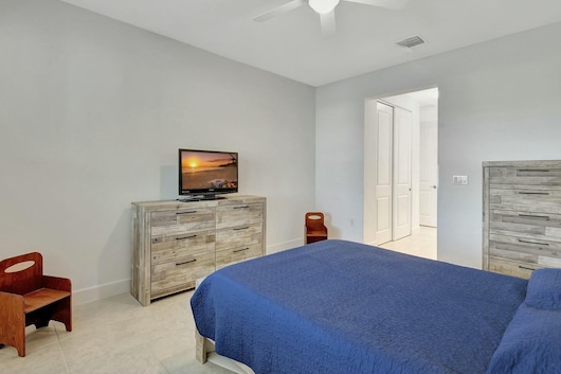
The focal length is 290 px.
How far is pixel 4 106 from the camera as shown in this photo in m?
2.24

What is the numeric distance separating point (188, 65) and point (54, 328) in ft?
9.15

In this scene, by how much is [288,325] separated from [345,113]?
149 inches

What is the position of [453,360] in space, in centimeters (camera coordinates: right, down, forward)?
(57, 57, 99)

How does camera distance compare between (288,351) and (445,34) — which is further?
(445,34)

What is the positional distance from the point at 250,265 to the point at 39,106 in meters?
2.24

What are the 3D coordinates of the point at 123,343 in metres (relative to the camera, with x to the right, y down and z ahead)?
(-1.13, 1.12, 2.11)

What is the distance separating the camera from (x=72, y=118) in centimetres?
255

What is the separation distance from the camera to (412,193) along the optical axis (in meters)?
5.68

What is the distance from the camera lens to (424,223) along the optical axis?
6.55m

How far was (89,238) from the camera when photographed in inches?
107

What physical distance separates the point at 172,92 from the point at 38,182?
151 centimetres

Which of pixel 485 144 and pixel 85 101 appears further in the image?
pixel 485 144

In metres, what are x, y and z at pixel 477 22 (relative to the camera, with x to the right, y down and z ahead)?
(1.91, -1.59, 2.76)

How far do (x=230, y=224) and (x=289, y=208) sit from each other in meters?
1.48

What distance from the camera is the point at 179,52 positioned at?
3193mm

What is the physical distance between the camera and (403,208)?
212 inches

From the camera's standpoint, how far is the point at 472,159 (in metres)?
3.33

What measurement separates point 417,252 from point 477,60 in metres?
2.72

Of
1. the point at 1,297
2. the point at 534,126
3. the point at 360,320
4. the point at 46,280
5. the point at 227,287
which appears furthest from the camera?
the point at 534,126

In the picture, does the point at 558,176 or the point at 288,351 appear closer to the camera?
the point at 288,351

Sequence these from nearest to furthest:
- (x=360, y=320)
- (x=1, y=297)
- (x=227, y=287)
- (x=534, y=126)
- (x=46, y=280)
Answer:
(x=360, y=320), (x=227, y=287), (x=1, y=297), (x=46, y=280), (x=534, y=126)

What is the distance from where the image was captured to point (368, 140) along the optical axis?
14.4 feet
